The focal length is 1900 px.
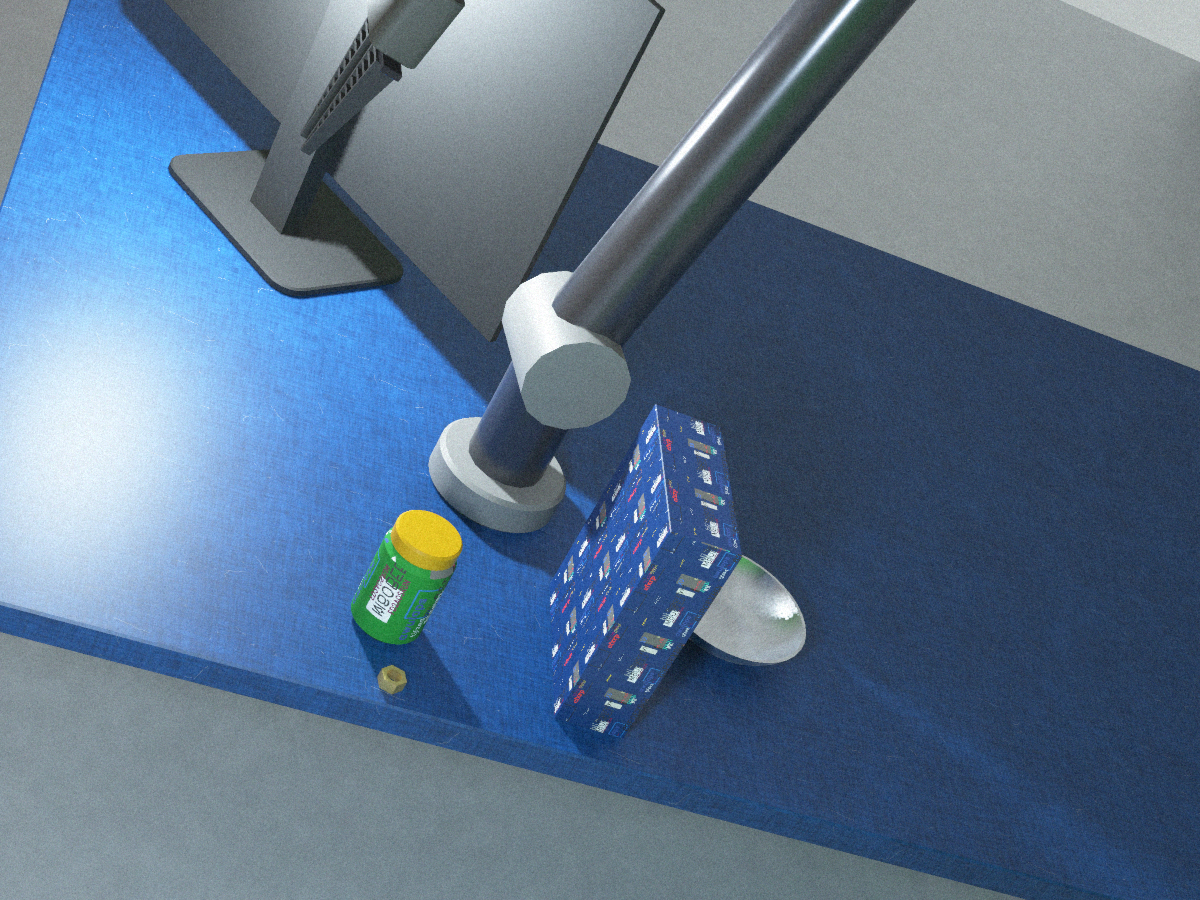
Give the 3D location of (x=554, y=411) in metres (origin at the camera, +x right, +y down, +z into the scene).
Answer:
(-0.039, -0.033, 1.623)

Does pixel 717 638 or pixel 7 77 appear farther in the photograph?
pixel 7 77

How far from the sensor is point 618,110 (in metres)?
4.042

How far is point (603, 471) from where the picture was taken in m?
1.837

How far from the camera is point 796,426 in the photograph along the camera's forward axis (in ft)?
6.783

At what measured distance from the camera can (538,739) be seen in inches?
59.38

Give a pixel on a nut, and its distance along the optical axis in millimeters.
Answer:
(393, 675), 1485 millimeters

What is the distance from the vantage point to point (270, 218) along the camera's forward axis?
1.893 meters

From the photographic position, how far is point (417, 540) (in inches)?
57.75

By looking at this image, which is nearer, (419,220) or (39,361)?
(39,361)

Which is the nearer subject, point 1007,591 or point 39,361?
point 39,361

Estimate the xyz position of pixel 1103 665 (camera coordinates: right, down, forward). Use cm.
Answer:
(52.1, 22.3, 196.9)

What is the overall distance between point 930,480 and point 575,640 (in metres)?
0.689

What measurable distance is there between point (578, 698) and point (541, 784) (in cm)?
89.0

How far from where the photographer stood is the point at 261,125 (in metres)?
2.056

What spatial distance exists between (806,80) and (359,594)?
1.751ft

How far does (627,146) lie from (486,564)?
7.854 ft

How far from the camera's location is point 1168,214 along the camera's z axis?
5.092m

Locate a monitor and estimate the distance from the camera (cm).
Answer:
(419, 146), 177.7 cm
